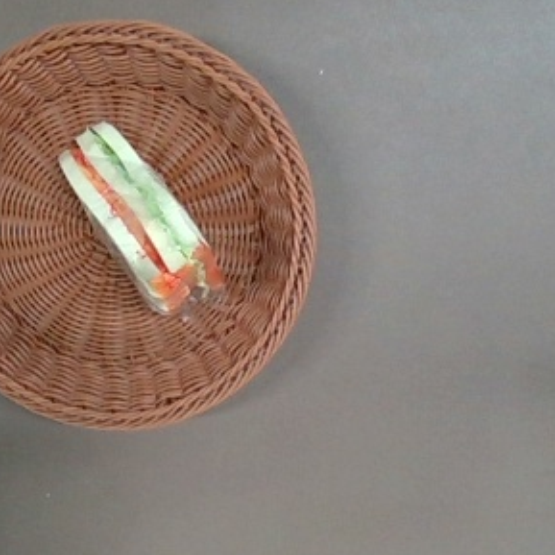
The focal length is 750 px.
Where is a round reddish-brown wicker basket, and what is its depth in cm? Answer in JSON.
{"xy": [31, 298], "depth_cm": 59.2}
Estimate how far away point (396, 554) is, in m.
0.637
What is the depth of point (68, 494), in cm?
64.3
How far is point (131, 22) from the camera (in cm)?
50.1
